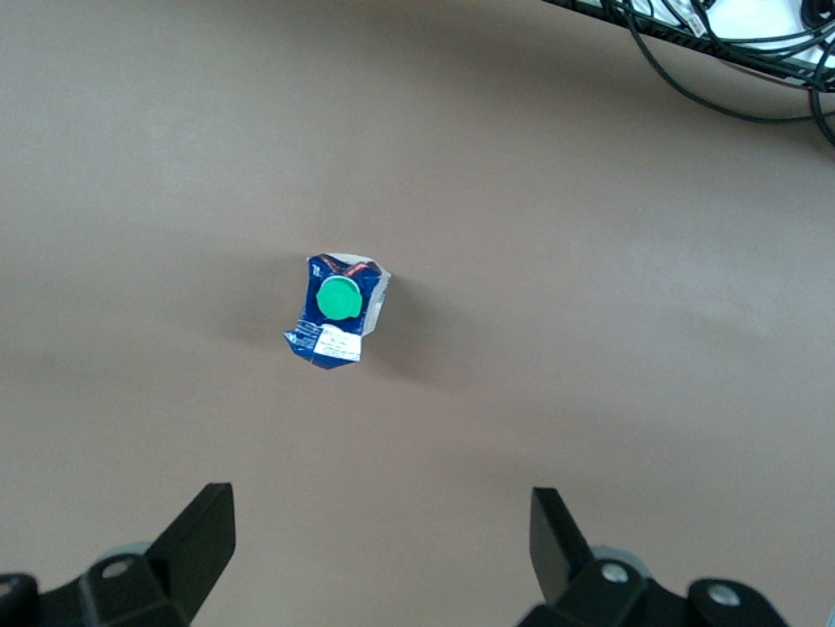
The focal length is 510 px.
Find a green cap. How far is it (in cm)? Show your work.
Position in the image: (337, 297)
Edge pixels: (316, 297), (362, 297)
Size in the image = 362 − 316 = 46 px
Physical size ≈ 3.6 cm
Depth = focal length × physical size / size in the image = 510 × 3.6 / 46 = 39.9 cm
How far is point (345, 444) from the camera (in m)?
0.60
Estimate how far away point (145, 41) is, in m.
0.55
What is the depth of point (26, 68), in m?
0.55
